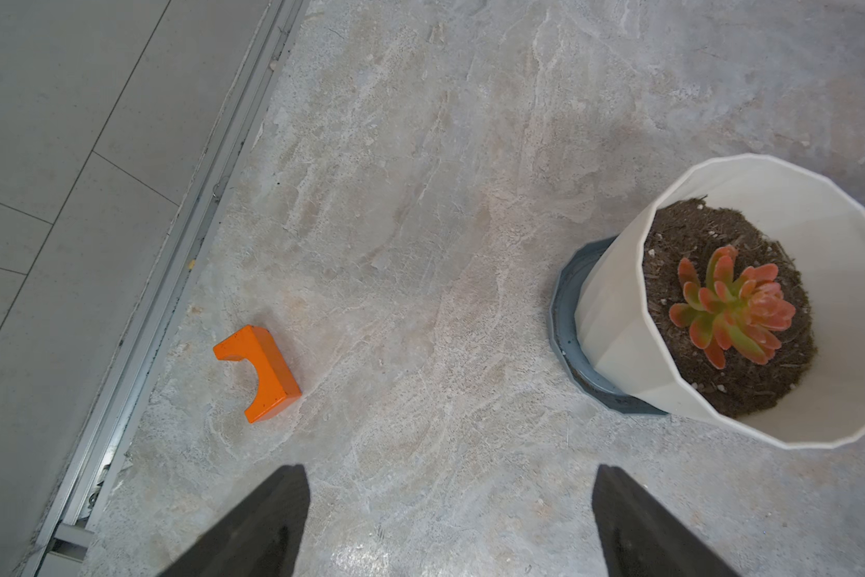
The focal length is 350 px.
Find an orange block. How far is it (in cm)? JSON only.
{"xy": [248, 344], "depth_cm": 25.6}
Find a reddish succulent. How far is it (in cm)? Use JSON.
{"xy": [733, 311], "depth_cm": 19.3}
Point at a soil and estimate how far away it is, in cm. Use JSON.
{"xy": [691, 229], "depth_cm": 22.4}
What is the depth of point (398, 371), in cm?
27.9
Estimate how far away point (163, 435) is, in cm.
26.4
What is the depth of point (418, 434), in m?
0.269
